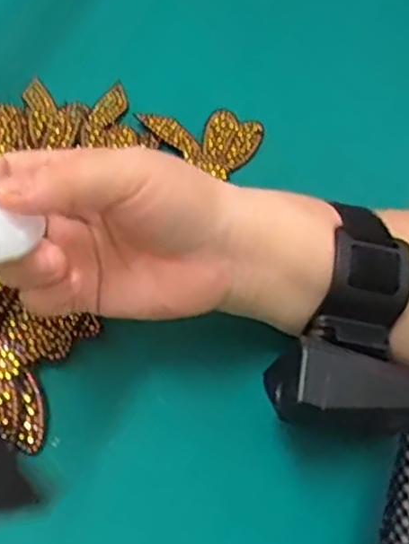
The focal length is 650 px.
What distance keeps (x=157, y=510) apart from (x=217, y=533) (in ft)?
0.122

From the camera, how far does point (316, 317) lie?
29.2cm

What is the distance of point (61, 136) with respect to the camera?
36.5cm

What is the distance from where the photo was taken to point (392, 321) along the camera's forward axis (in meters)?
0.292

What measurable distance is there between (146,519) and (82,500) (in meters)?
0.037

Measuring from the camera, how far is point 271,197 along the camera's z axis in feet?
0.956

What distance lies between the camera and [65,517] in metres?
0.329

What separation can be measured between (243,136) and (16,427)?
21.2 cm

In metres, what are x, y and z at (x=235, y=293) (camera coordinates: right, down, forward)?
(0.013, 0.010, 0.289)

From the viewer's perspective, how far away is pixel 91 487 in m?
0.327

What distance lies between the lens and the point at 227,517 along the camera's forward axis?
35.1 centimetres

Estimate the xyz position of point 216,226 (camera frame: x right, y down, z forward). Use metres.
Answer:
(0.005, -0.019, 0.277)

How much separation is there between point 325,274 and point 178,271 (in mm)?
63

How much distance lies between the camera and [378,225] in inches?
11.73

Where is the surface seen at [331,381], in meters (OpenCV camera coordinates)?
(0.053, 0.046, 0.273)

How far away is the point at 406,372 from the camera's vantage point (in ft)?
0.960

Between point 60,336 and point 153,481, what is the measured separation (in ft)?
0.296

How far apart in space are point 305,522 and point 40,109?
0.278 m
